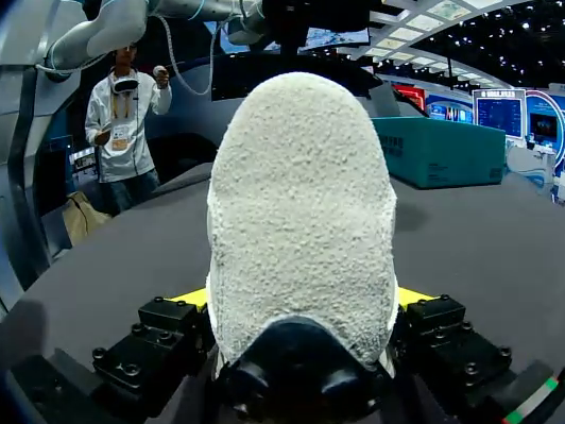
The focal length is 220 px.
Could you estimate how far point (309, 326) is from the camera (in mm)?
56

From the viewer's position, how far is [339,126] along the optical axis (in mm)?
67

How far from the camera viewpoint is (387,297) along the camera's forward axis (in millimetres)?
65

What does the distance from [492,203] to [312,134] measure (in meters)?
0.417

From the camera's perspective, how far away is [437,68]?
4630 mm

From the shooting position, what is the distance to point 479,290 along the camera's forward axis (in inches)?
4.73

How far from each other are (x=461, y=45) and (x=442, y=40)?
58.3cm

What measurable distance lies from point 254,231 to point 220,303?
1.09 inches

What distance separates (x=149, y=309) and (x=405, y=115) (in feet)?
10.100

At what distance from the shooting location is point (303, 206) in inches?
2.56

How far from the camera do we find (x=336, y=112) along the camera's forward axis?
0.223 ft

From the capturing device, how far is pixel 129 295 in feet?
0.519

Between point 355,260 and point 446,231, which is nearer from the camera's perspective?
point 355,260

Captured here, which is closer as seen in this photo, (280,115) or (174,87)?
(280,115)

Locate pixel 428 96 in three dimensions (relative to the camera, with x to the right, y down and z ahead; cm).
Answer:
(419.8, -340.1, 492.1)

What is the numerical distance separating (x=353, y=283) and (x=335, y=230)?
17mm

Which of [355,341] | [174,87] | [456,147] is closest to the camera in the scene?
[355,341]

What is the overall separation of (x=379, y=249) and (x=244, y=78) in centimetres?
271.7

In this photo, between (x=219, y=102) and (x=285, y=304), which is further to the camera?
(x=219, y=102)

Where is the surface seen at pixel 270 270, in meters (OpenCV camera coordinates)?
(-0.004, 0.017, 0.064)

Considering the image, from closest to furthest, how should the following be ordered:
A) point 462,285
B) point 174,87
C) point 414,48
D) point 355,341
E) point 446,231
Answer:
point 355,341 < point 462,285 < point 446,231 < point 174,87 < point 414,48

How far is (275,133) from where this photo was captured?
0.225 ft

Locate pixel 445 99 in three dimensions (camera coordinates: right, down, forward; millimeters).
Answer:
(4732, -3335, 4727)
